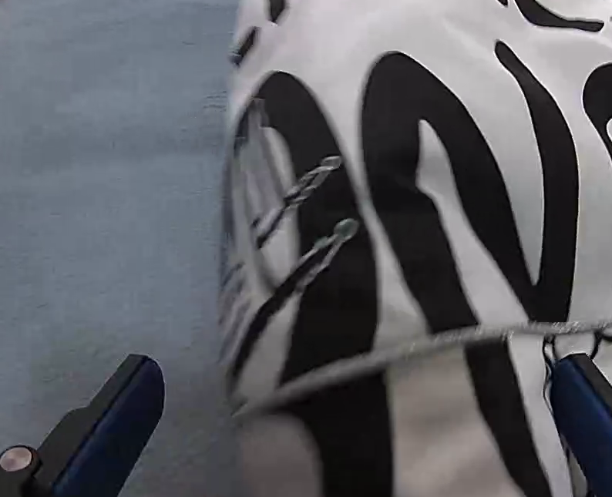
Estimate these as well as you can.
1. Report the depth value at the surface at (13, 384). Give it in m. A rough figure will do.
Around 0.10 m.
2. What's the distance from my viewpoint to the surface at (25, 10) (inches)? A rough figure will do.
I'd estimate 8 in.
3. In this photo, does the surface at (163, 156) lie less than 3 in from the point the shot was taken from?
nope
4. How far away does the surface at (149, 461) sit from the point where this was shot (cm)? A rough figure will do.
Roughly 10 cm.
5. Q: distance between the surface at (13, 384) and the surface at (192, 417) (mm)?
Roughly 50 mm in a straight line.
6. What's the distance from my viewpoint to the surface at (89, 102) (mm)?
156 mm or so.
